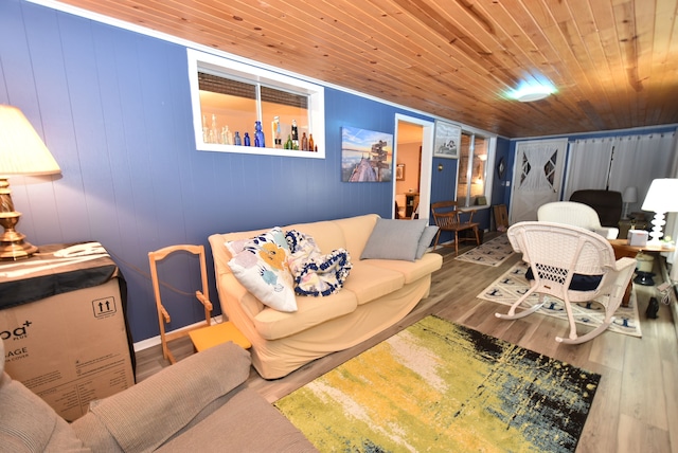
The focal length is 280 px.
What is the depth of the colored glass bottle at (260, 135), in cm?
260.5
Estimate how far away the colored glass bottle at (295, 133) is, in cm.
290.0
